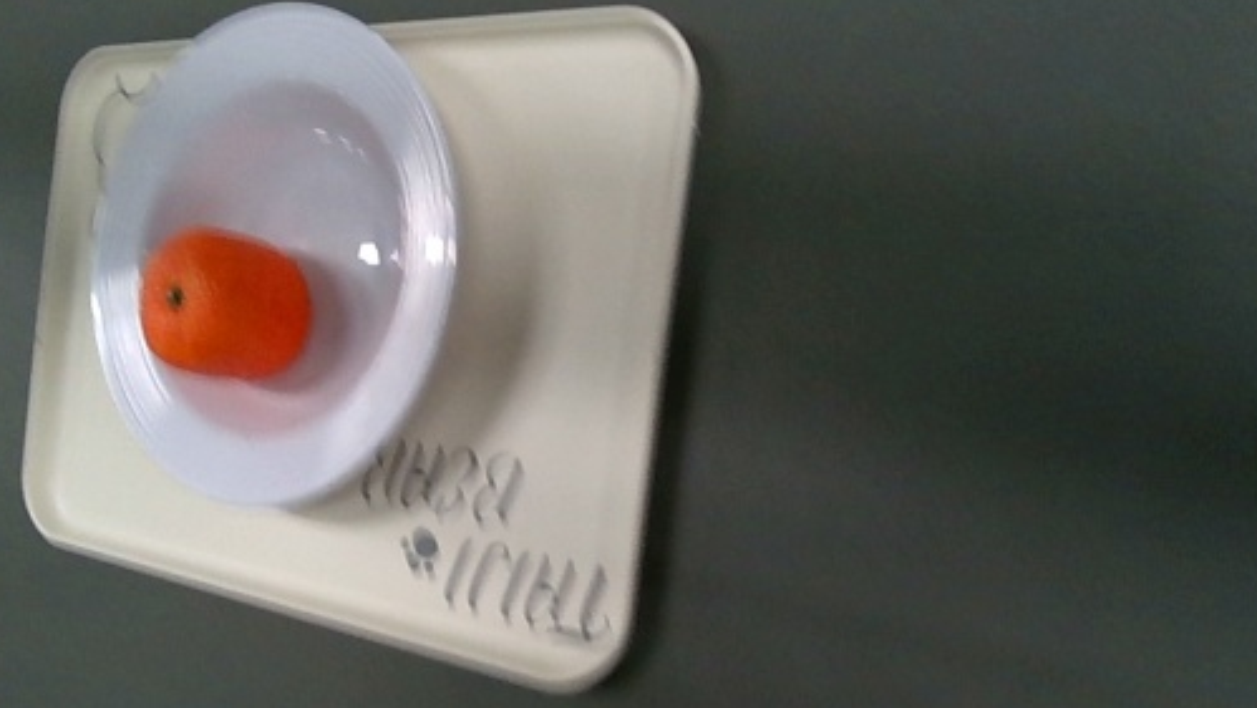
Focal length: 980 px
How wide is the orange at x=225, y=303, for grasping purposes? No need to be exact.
Just about 7 centimeters.

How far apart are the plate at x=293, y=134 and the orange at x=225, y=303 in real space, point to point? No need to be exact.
About 10 centimeters apart.

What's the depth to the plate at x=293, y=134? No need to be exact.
Its depth is about 47 centimeters.

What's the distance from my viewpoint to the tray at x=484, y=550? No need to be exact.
Its depth is about 41 centimeters.

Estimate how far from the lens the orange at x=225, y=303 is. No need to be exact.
Its depth is about 41 centimeters.

